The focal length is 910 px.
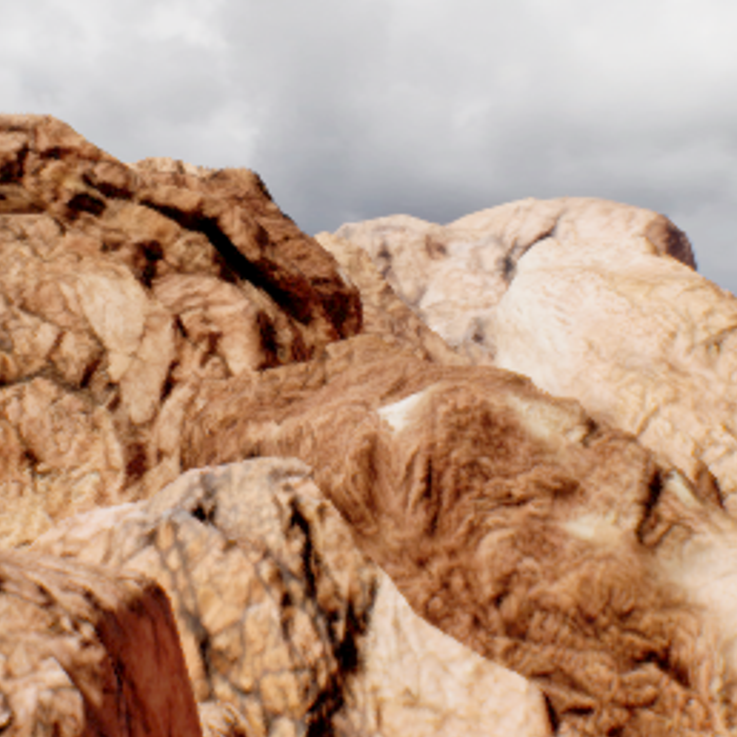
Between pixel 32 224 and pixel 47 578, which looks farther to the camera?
pixel 32 224

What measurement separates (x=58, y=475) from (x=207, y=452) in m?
5.83

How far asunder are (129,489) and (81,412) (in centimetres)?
364

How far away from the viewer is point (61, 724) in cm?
718

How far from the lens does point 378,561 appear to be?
100 feet

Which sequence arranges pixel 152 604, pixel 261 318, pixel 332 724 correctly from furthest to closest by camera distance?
pixel 261 318 > pixel 332 724 > pixel 152 604

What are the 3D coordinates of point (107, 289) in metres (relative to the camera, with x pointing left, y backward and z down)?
(11.77, -39.99, -3.56)

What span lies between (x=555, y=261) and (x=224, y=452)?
68.3ft

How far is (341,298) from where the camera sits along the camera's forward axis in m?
55.5

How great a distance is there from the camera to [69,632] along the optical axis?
8610mm

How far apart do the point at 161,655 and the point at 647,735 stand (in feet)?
69.3

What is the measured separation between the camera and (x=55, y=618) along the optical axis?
8789 mm

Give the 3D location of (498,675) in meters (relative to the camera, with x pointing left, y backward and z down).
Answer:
(-3.46, -28.98, 8.36)

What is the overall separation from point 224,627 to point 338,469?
20.0ft

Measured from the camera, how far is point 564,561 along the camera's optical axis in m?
29.3

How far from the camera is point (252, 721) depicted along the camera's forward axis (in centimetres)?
2686

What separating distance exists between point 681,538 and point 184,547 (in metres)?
14.8

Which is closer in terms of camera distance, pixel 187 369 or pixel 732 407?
pixel 732 407

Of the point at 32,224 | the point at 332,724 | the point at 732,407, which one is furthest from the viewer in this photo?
the point at 32,224

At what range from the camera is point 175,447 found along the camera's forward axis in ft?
127

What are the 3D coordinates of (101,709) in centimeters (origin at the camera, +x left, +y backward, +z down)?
(226, -807, 274)

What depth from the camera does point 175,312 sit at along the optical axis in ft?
136

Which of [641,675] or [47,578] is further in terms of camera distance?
[641,675]
